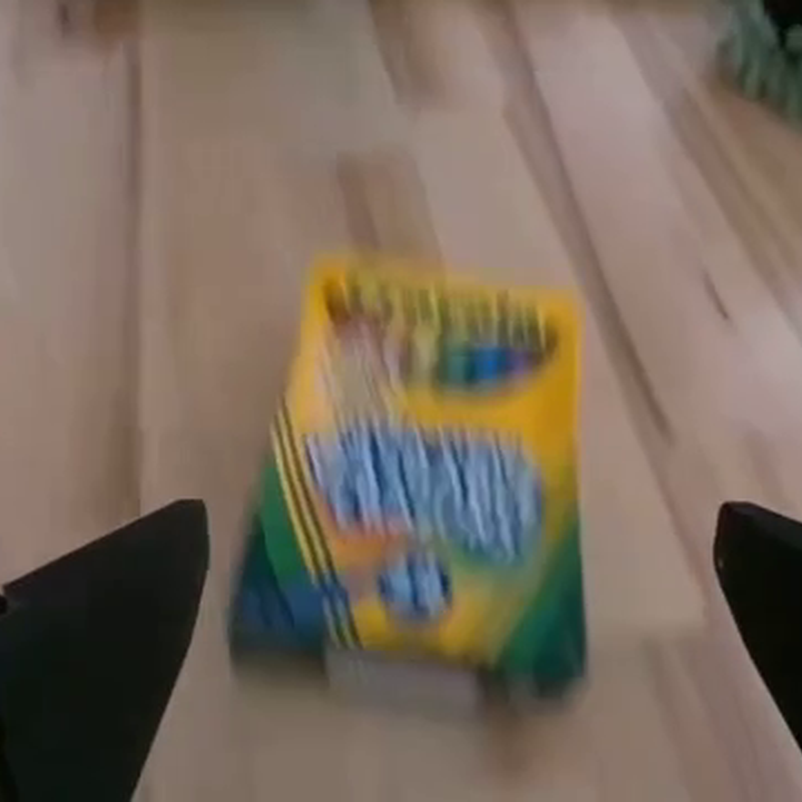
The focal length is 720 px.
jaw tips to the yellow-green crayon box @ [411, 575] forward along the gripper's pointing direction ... 3.1 cm
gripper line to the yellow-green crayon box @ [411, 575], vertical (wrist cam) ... Down 2.9 cm
